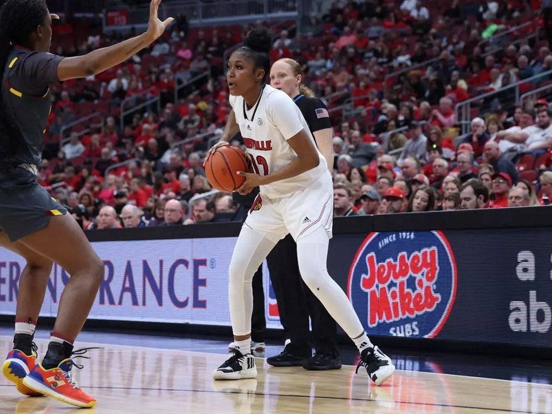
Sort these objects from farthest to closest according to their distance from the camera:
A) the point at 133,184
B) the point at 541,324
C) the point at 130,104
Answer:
the point at 130,104 > the point at 133,184 > the point at 541,324

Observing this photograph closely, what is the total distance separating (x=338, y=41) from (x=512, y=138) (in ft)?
32.1

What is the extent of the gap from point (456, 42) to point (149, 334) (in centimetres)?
1094

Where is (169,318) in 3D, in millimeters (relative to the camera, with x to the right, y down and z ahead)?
(-1087, 1134, 8701)

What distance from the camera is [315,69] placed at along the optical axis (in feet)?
64.3

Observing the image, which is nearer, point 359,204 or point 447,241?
point 447,241

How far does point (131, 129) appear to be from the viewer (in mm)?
20790

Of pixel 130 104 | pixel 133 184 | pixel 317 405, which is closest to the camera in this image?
pixel 317 405

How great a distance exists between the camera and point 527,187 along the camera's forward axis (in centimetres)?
759

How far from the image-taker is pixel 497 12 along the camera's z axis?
17478 millimetres

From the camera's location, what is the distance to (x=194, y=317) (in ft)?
27.8

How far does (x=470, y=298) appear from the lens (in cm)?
652

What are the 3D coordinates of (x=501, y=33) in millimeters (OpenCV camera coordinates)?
(4316, -3326, 16337)

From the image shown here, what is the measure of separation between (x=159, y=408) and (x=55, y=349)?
566 millimetres

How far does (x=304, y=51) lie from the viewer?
21.2 m

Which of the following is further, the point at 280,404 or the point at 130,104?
the point at 130,104

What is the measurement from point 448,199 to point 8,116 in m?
4.80

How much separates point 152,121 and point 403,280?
1394 centimetres

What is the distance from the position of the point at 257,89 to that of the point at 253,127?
22cm

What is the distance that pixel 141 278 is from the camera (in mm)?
9005

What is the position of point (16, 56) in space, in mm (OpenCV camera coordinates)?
(-1214, -703, 3992)

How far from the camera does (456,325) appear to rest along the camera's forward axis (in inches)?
260

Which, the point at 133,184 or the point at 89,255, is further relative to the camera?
the point at 133,184
